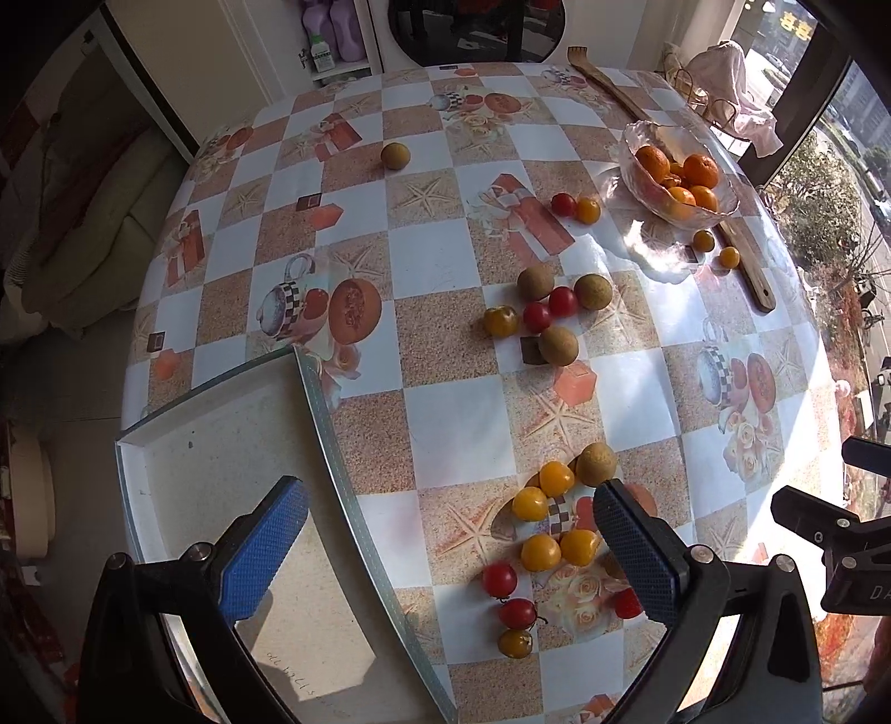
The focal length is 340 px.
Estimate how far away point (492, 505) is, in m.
0.204
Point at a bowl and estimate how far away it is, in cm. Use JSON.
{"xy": [672, 139], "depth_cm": 23.2}
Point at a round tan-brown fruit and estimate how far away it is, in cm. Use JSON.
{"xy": [558, 345], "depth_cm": 20.4}
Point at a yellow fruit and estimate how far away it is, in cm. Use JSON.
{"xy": [539, 554], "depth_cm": 17.6}
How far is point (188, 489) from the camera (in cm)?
21.0
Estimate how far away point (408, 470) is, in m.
0.212
